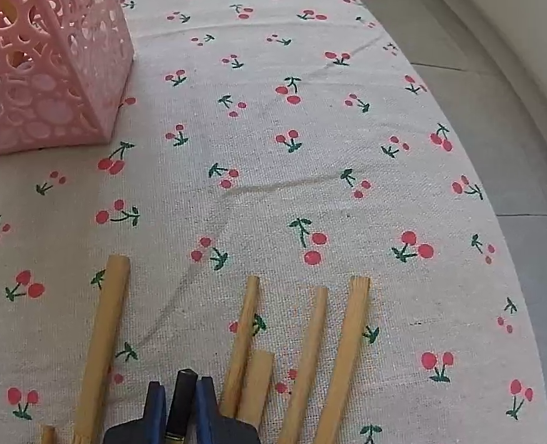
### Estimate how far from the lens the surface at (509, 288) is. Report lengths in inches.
It's roughly 5.5 inches from the lens.

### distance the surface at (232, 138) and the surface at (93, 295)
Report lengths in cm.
~8.5 centimeters

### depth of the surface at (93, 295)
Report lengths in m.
Roughly 0.125 meters.

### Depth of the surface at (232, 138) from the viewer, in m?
Maybe 0.160 meters.

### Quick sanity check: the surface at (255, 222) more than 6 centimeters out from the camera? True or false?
true

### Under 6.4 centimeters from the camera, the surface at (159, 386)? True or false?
false

